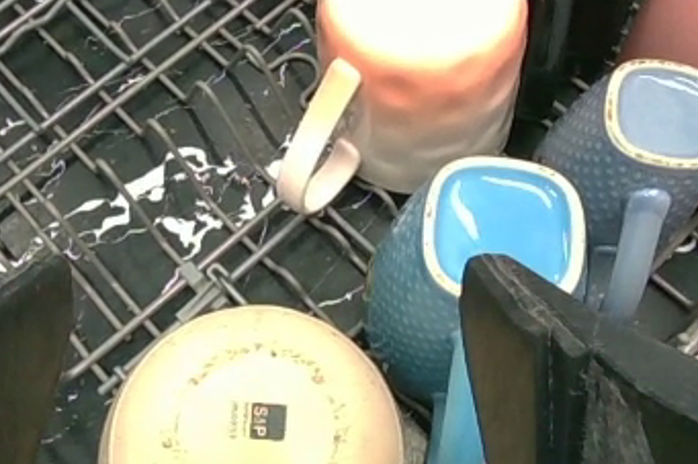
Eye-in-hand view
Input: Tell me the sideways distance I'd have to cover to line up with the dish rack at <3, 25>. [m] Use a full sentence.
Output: To line the gripper up with the dish rack at <3, 25>, it needs to move 0.161 m left.
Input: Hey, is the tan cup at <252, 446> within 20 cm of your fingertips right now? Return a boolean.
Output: True
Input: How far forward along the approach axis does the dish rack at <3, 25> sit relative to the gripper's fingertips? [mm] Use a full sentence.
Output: The remaining forward travel before the fingers are even with the dish rack at <3, 25> is 276 mm.
